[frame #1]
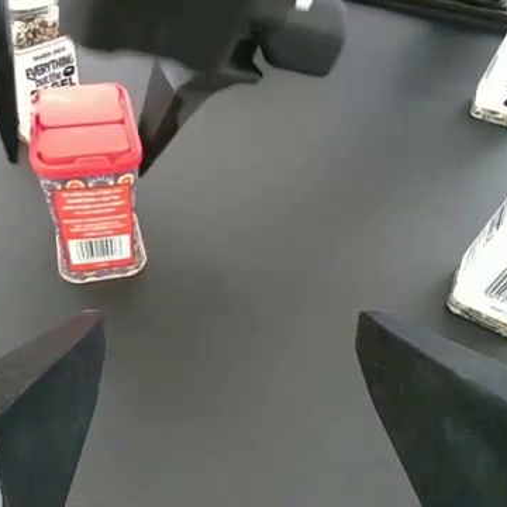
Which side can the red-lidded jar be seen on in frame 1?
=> Left.
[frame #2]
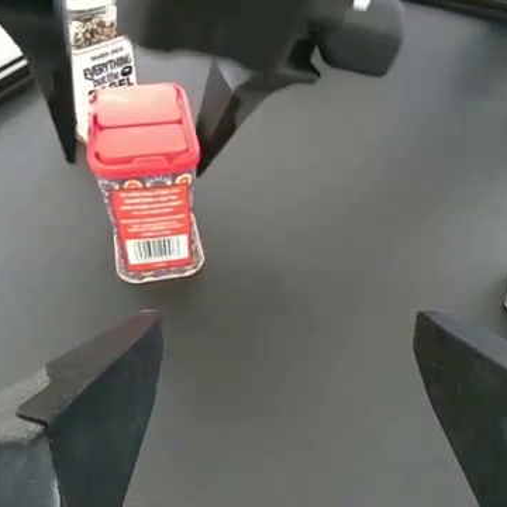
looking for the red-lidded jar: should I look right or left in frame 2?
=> Left.
